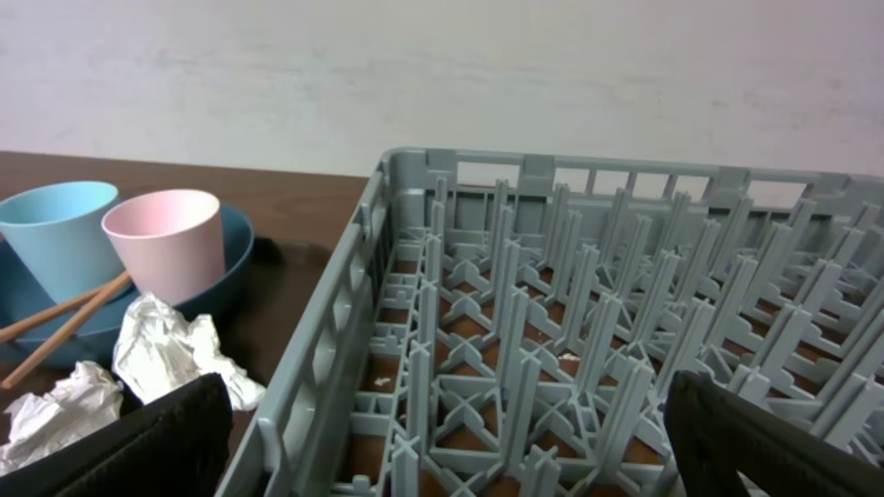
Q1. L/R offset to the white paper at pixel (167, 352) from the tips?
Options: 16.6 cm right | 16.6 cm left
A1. 16.6 cm left

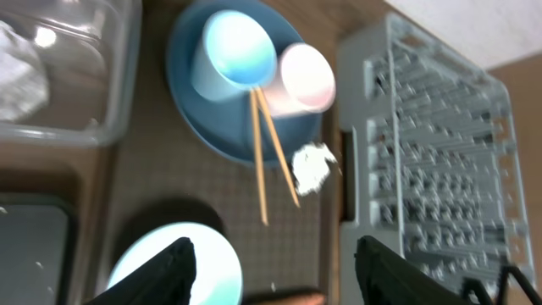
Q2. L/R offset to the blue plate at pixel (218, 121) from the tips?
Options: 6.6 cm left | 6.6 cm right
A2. 6.6 cm left

